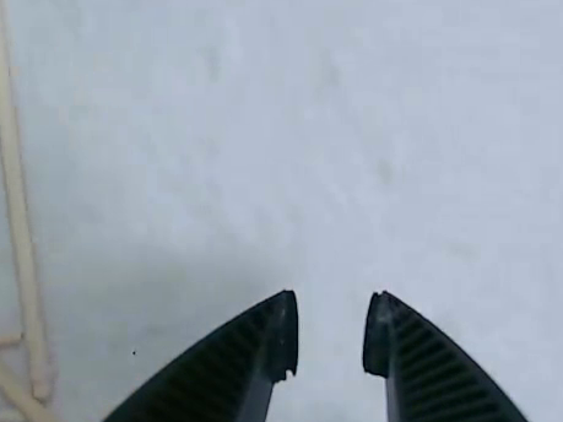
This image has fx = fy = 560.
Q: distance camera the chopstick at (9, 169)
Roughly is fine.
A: 19 centimetres
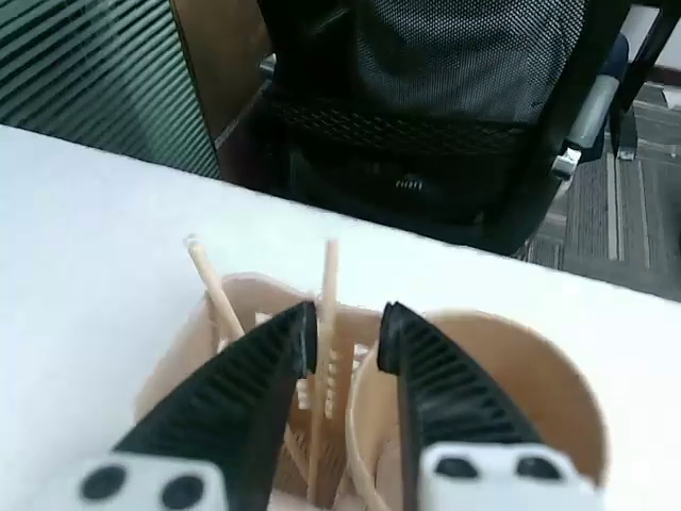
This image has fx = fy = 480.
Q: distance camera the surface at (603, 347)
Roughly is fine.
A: 36 centimetres
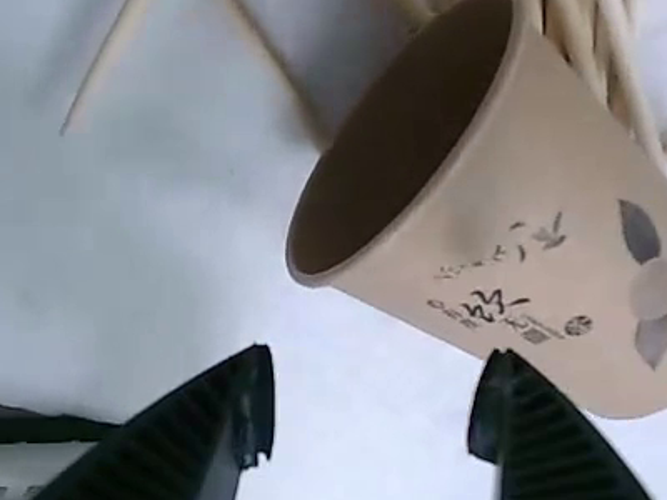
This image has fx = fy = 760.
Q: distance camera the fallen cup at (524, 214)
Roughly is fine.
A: 14 centimetres
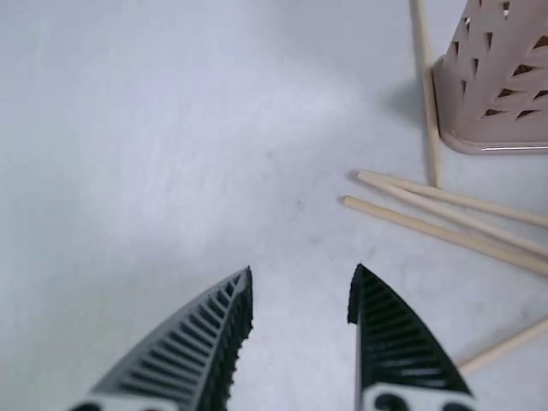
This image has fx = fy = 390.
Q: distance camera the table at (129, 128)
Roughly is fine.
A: 21 centimetres
